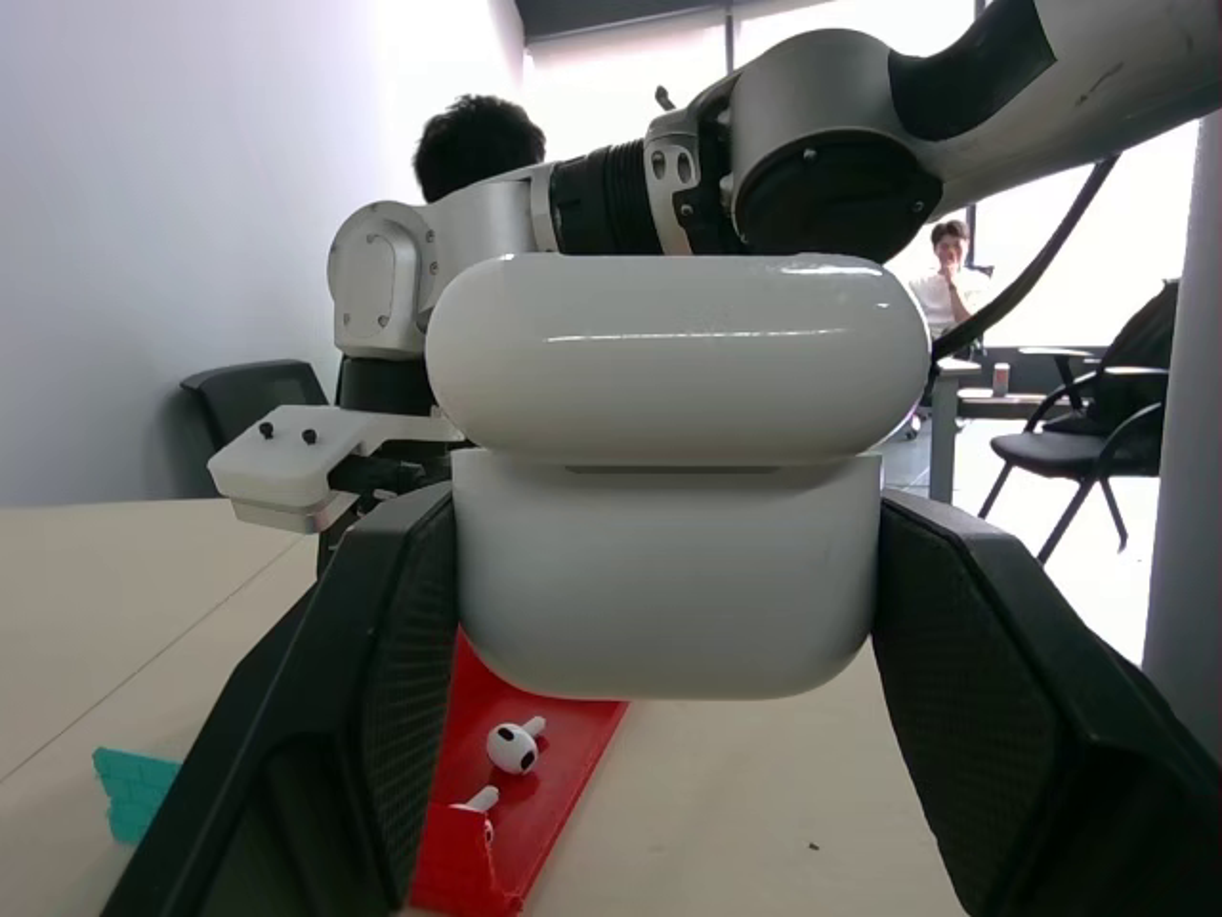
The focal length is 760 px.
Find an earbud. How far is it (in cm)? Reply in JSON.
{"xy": [510, 744], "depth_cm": 28.3}
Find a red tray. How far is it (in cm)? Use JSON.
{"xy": [527, 830], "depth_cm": 26.4}
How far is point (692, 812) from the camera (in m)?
0.290
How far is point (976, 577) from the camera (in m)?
0.072
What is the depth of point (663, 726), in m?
0.344
